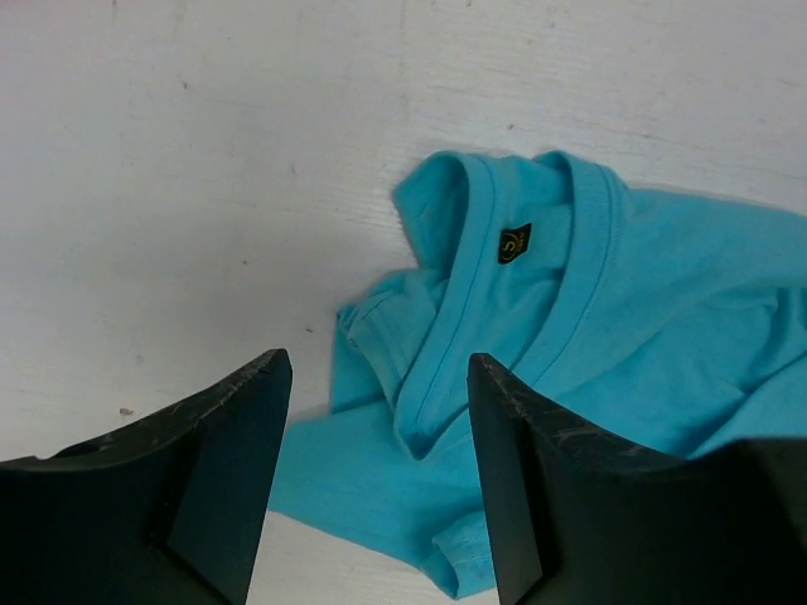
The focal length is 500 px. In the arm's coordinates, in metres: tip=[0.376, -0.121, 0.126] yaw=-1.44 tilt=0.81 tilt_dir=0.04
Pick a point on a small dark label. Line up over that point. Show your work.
Small dark label: at (513, 243)
Where the gripper would land: (368, 332)
Offset right in the image ~ 0.067 m
Offset up in the image ~ 0.040 m
Image right, in the arm's axes = (cos(yaw), sin(yaw)) = (cos(-1.44), sin(-1.44)) = (0.130, -0.991)
Image up, in the arm's axes = (-sin(yaw), cos(yaw)) = (0.991, 0.130)
Move = offset right * image right + offset up * image up = 0.067 * (0.130, -0.991) + 0.040 * (0.991, 0.130) = (0.048, -0.061) m
Target = tip + move = (0.376, -0.121) + (0.048, -0.061) = (0.424, -0.182) m
Length of the move = sqrt(0.048**2 + (-0.061)**2) = 0.078 m
Lined up already (within 0.02 m)? 0.078 >= 0.02, so no
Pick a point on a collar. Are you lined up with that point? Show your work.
Collar: at (380, 380)
Where the gripper would land: (368, 332)
Offset right in the image ~ 0.005 m
Offset up in the image ~ -0.024 m
Image right, in the arm's axes = (cos(yaw), sin(yaw)) = (cos(-1.44), sin(-1.44)) = (0.130, -0.991)
Image up, in the arm's axes = (-sin(yaw), cos(yaw)) = (0.991, 0.130)
Move = offset right * image right + offset up * image up = 0.005 * (0.130, -0.991) + (-0.024) * (0.991, 0.130) = (-0.023, -0.008) m
Target = tip + move = (0.376, -0.121) + (-0.023, -0.008) = (0.353, -0.129) m
Length of the move = sqrt((-0.023)**2 + (-0.008)**2) = 0.024 m
Lined up (within 0.02 m)? 0.024 >= 0.02, so no
